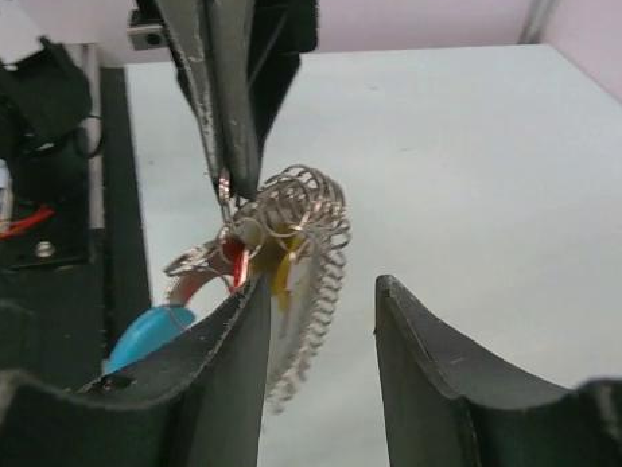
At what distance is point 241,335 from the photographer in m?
0.099

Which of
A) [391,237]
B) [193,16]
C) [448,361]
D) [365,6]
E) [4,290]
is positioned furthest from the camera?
[365,6]

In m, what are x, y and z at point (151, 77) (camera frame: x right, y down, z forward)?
(-0.212, -0.208, 0.701)

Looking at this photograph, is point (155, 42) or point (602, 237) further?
point (602, 237)

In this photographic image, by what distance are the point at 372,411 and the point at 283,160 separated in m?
0.306

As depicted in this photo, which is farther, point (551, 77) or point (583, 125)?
point (551, 77)

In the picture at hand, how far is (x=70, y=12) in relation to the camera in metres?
0.705

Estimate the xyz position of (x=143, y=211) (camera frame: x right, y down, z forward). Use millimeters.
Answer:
(-166, -21, 527)

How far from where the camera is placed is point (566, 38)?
34.09 inches

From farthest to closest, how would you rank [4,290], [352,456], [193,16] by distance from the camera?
1. [4,290]
2. [352,456]
3. [193,16]

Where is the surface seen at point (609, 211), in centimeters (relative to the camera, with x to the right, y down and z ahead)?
(34.5, -2.5, 59.4)

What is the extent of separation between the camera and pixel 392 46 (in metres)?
0.871

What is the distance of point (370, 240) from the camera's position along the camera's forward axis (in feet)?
1.730

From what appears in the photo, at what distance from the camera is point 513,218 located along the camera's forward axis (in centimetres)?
57.0

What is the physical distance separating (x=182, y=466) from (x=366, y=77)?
0.740 metres

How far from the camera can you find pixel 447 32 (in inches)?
34.77

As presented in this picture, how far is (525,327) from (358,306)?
0.501ft

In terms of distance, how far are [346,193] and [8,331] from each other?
1.112ft

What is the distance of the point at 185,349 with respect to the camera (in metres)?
0.092

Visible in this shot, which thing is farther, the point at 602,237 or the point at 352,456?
the point at 602,237

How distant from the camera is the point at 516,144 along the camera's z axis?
670mm

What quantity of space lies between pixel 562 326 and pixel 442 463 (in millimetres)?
468

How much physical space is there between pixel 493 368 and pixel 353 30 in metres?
0.827
